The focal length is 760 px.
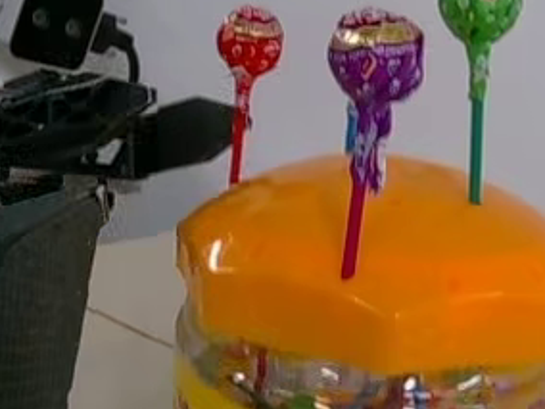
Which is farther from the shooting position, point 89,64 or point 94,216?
point 89,64

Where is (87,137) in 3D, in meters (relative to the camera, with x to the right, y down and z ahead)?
(-0.075, -0.028, 0.310)

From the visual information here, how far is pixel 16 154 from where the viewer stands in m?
0.32

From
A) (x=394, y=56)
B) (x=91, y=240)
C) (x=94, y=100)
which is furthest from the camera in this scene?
(x=94, y=100)

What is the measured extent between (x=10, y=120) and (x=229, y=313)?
0.15m

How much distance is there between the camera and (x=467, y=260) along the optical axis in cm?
21.1

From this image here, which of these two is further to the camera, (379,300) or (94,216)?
(379,300)

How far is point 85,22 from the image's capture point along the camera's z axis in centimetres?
34.2

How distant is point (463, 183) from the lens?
0.26 m

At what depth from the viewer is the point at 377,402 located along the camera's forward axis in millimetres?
210

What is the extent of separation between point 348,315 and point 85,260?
0.12 meters

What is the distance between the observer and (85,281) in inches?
3.87

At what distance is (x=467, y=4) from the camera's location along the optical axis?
22.4cm

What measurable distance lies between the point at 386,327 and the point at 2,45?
0.736 feet

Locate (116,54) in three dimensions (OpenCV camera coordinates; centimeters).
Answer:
(-7.7, -7.5, 37.6)

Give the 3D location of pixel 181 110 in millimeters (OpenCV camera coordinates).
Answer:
(-40, -42, 335)

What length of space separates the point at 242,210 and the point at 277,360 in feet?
0.18

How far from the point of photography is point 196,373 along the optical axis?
0.24 metres

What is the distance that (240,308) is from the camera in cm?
22.9

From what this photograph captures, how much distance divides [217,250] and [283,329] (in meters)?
0.04

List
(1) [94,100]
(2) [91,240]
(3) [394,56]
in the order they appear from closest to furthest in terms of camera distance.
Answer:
1. (2) [91,240]
2. (3) [394,56]
3. (1) [94,100]

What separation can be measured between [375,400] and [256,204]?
80 millimetres
